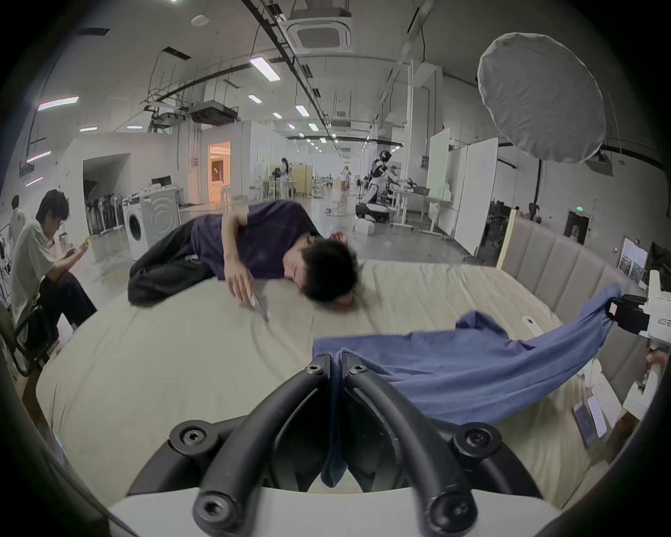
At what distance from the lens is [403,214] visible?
418.4cm

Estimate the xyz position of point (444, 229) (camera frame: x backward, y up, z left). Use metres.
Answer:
(-3.584, 0.813, -2.194)

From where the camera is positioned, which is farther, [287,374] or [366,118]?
[366,118]

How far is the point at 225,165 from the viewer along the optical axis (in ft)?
18.89

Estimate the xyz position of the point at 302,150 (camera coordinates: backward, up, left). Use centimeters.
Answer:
(-640.0, 435.7, 120.8)

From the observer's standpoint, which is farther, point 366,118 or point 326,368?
point 366,118

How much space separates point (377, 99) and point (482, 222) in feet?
20.21

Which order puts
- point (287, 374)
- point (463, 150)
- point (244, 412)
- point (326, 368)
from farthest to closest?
point (463, 150) → point (287, 374) → point (244, 412) → point (326, 368)

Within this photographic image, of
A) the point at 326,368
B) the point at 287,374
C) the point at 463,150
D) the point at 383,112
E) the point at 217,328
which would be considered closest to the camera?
the point at 326,368

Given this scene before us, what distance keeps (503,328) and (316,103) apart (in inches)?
317.77

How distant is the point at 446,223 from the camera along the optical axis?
3492 mm

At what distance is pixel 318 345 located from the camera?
0.47 m

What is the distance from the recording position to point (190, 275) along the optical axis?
2.291 feet

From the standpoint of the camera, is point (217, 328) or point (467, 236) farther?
point (467, 236)

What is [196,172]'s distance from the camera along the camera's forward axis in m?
5.44

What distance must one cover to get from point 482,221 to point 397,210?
2607 mm

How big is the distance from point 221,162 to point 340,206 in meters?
4.70

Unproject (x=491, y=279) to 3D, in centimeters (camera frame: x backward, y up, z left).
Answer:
(-86.0, -5.6, -83.5)

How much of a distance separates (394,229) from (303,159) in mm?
4895

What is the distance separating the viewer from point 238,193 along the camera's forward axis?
608.2 centimetres

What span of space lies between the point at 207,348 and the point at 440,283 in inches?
35.30

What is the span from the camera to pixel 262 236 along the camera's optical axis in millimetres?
718

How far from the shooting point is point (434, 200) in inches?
139.74
